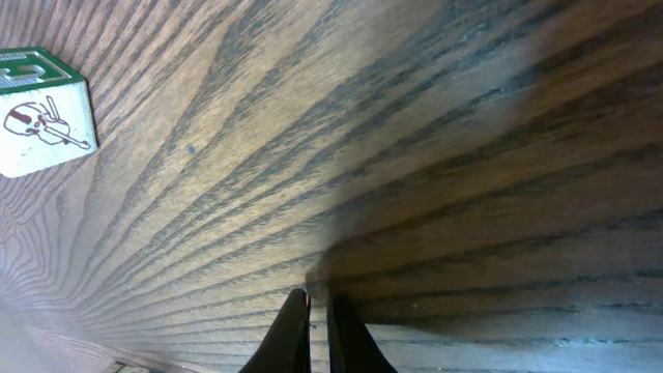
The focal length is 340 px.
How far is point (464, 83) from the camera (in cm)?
5.5
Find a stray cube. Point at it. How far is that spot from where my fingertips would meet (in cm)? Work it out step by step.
Where the fingertips would meet: pixel (327, 308), depth ≈ 9.5 cm
Stray cube: pixel (47, 130), depth ≈ 11.3 cm
Forward = object depth − fingertip depth = 11.3 − 9.5 = 1.8 cm
Right of the fingertips ≈ -9.5 cm
Down from the fingertips ≈ -5.3 cm
Distance = √(forward² + right² + down²) = √(1.8² + (-9.5)² + (-5.3)²) = 11.0 cm
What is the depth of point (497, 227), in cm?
6.2
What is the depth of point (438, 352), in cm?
8.4
